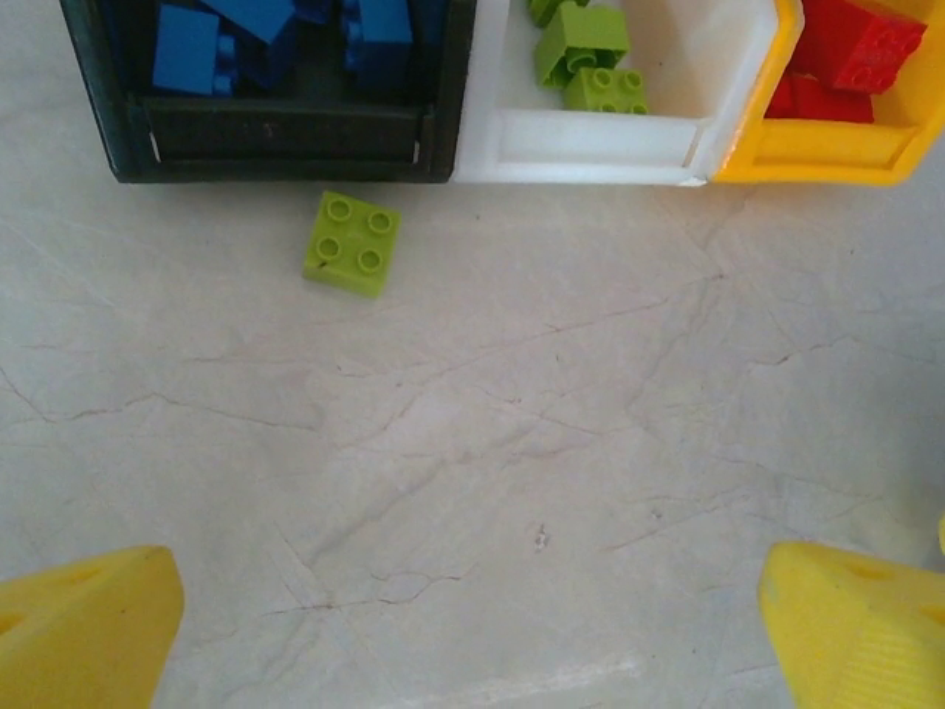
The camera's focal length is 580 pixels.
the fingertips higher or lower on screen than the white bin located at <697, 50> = Lower
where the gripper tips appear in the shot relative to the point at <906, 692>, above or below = Above
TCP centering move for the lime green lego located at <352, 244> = Left: 1.7 inches and up: 0.5 inches
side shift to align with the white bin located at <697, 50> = Right: 4.0 inches
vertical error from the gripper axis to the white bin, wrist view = Up: 3.2 inches
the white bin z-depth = 9.7 inches
